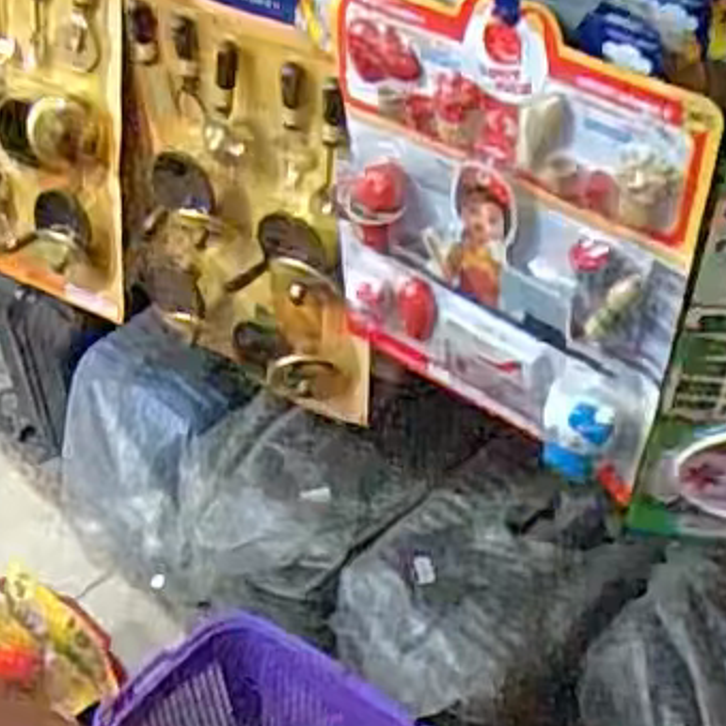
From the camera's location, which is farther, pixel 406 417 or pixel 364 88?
pixel 406 417

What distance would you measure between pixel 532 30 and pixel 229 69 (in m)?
0.347

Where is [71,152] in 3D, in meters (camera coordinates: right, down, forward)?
(-0.297, -0.214, 1.192)

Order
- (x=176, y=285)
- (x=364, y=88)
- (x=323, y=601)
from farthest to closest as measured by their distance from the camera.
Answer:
(x=323, y=601)
(x=176, y=285)
(x=364, y=88)

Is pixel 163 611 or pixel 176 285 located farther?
pixel 163 611

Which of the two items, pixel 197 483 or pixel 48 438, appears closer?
pixel 197 483

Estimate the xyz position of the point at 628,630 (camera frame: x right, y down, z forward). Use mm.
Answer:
(272, 273, 1262)

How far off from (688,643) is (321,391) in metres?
0.453

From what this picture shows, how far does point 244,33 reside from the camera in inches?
38.97

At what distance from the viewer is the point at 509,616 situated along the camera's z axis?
4.189 ft

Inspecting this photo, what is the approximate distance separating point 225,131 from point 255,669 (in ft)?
1.919

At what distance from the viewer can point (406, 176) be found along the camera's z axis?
3.070ft

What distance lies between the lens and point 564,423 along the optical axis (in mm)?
938

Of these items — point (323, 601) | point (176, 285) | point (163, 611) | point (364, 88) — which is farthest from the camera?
point (163, 611)

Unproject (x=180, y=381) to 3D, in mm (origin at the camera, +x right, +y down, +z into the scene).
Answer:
(-233, 23, 1518)

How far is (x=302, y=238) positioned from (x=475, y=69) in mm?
315

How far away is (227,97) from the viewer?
1.034 m

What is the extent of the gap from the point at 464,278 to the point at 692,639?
0.523 meters

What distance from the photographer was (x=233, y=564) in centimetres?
140.2

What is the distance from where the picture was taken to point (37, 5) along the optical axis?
1.127 metres

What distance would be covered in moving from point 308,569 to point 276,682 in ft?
0.430

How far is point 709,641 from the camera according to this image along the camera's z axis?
4.093 feet

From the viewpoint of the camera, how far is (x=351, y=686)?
1260 millimetres
